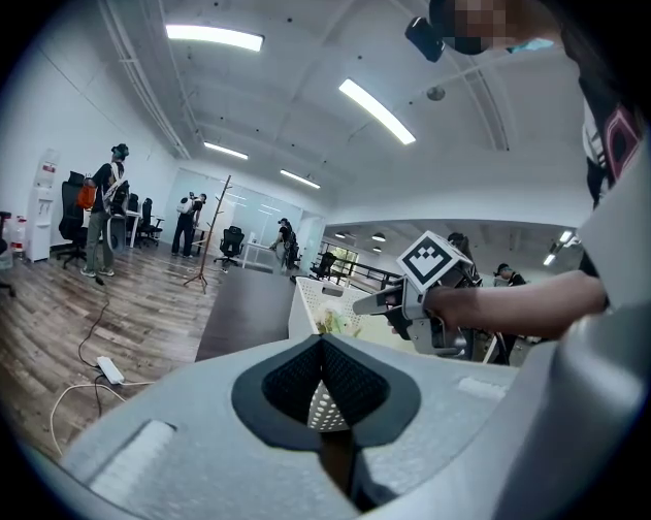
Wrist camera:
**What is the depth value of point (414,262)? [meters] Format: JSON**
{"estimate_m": 0.20}

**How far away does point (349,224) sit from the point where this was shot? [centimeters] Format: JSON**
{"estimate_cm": 476}

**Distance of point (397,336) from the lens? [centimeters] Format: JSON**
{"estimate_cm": 33}

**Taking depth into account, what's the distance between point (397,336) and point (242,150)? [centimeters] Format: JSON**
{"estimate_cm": 569}

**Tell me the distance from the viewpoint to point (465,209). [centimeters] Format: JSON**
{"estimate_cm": 198}

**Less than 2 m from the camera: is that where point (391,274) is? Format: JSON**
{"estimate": false}

